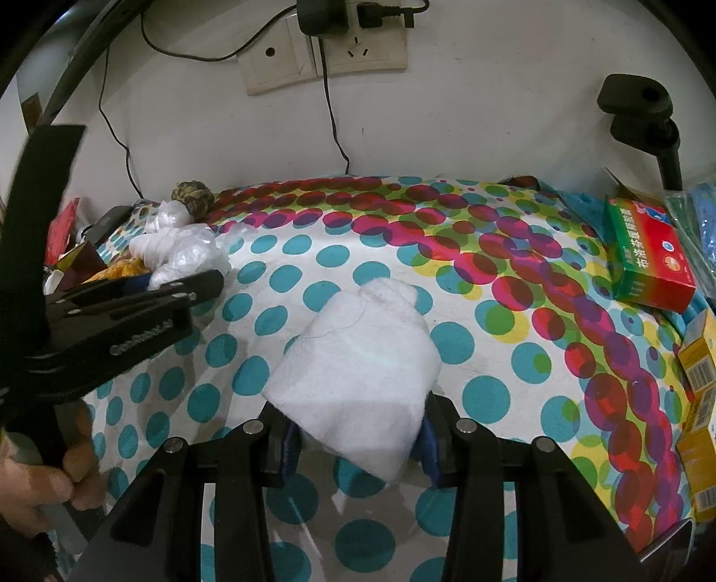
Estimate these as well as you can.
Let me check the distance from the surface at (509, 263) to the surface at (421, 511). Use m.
0.160 m
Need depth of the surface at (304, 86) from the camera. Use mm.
209 mm
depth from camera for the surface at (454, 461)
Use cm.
6.5 cm
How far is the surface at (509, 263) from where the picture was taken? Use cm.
16.7 cm
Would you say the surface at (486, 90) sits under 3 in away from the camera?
Nope
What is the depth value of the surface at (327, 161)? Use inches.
10.9 in
